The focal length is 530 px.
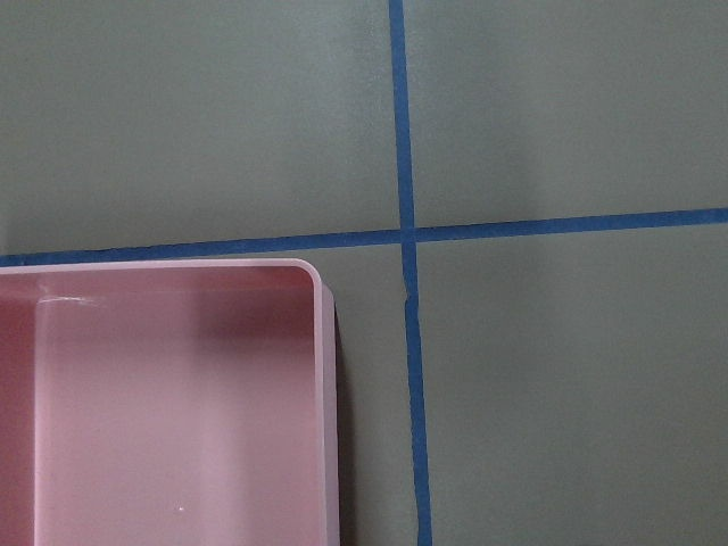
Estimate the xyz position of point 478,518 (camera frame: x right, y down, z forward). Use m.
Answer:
(0.077, 0.169, 0.360)

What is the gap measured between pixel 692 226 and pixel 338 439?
28.5 cm

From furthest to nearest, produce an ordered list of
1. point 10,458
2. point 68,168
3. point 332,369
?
point 68,168 → point 10,458 → point 332,369

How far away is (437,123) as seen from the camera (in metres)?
0.378

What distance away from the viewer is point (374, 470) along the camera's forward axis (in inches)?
14.45

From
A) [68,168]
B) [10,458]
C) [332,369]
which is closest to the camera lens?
[332,369]

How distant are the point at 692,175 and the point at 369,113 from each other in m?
0.228

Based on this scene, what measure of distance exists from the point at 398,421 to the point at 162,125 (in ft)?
0.915

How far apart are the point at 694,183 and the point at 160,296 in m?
0.384

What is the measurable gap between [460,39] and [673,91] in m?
0.153

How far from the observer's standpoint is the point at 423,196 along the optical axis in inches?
14.78

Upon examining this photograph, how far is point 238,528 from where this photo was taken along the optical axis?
1.215ft

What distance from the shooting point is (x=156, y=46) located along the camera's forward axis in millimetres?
399

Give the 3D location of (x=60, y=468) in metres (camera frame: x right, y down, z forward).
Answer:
(-0.223, 0.144, 0.384)

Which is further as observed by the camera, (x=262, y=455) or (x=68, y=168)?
(x=68, y=168)

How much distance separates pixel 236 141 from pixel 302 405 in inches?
7.82

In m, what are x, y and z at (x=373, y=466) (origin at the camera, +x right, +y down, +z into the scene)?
(0.006, 0.137, 0.367)

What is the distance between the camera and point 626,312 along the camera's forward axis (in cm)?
36.0

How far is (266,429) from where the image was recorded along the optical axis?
37.3 centimetres

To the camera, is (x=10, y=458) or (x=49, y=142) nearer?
(x=10, y=458)

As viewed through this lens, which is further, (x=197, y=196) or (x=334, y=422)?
(x=197, y=196)

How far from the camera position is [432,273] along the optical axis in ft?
1.220

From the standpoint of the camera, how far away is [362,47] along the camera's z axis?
386 mm
